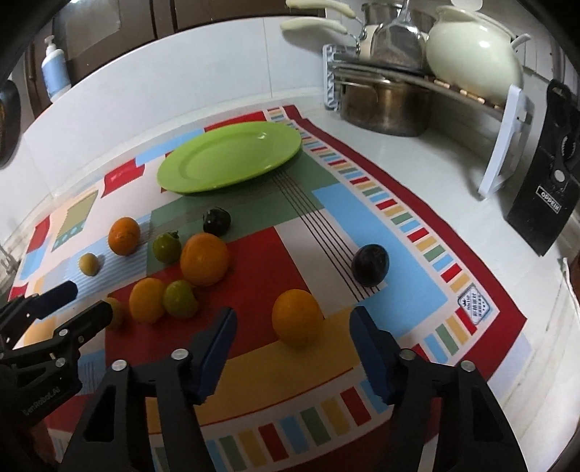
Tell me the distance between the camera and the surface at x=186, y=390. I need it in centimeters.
5.7 centimetres
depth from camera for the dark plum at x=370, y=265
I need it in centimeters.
14.5 centimetres
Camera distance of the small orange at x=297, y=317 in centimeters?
12.1 centimetres
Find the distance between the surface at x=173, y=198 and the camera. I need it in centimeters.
25.3 centimetres
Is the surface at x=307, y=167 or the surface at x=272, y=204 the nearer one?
the surface at x=272, y=204
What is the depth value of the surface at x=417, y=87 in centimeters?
25.6 centimetres
